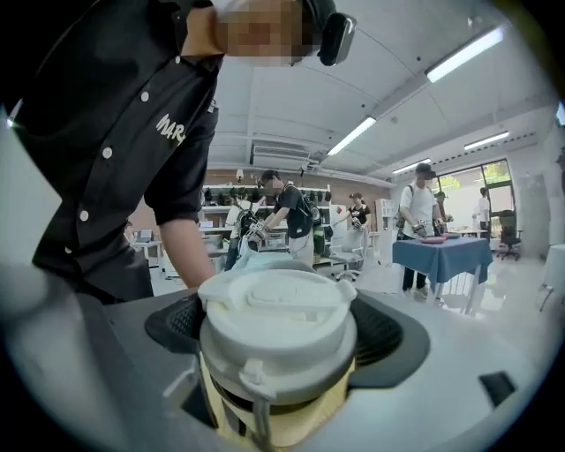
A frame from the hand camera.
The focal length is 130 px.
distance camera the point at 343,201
401.6 cm
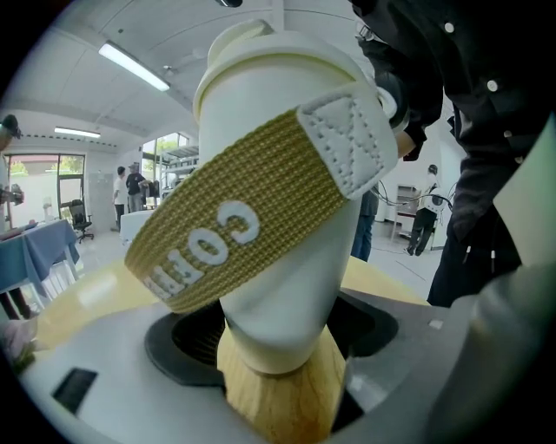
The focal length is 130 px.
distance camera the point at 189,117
222.5 cm
